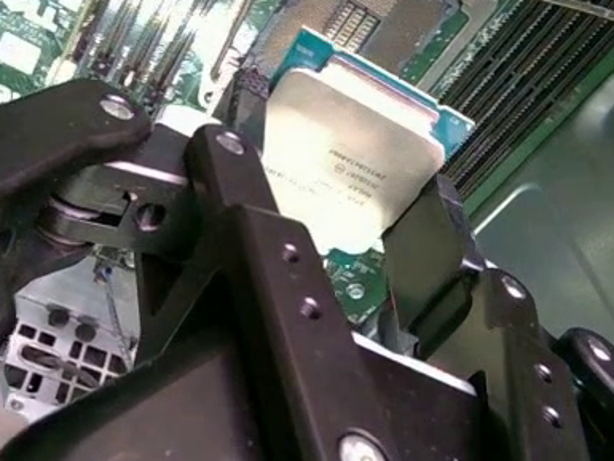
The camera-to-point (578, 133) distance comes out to 23.8 cm.
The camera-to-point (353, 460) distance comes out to 6.3 cm.
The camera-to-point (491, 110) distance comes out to 23.7 cm.
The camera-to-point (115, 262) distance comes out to 27.3 cm.
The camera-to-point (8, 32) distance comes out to 21.2 cm.
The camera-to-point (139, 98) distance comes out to 22.4 cm.
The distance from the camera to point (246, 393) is 7.2 cm.
